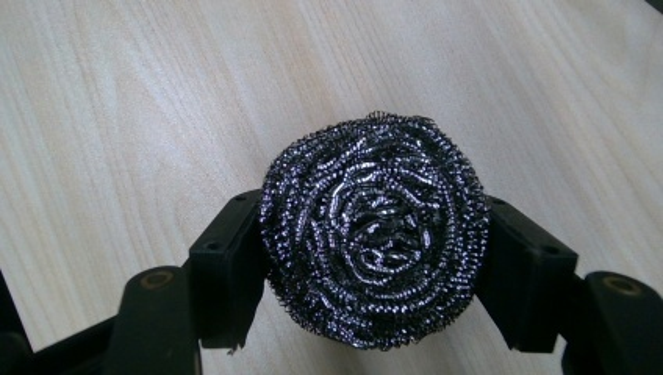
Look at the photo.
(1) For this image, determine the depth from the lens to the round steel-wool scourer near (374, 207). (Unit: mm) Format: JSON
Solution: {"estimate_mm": 63}
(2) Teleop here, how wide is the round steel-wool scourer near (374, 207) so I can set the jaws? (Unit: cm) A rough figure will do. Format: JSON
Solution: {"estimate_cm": 4}
